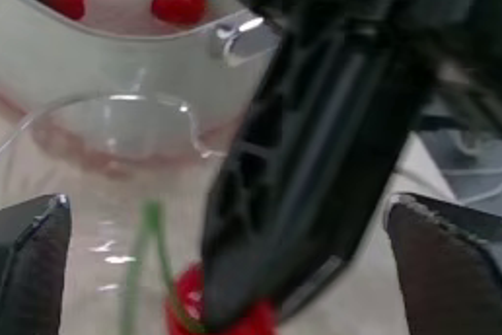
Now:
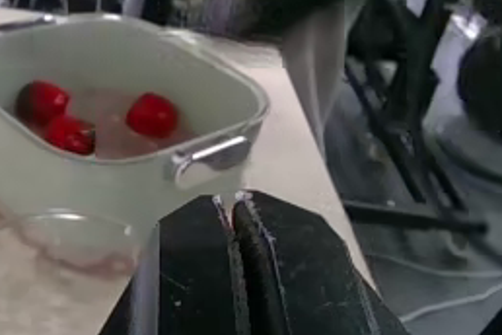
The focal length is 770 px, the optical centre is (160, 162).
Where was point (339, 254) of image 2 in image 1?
on the gripper
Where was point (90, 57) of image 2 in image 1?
out of view
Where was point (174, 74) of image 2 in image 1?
out of view
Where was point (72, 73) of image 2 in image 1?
out of view
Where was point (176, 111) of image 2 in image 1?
out of view
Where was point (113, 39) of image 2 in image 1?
out of view
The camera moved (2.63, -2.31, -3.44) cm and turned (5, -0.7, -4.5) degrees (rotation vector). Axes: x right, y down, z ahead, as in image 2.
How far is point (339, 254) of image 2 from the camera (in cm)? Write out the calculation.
Match in image 1: it moves with the camera, so can't triangulate
Estimated depth ≈ 7.7 cm
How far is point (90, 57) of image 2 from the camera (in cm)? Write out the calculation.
Match in image 1: out of view, so can't triangulate
Estimated depth ≈ 50.1 cm
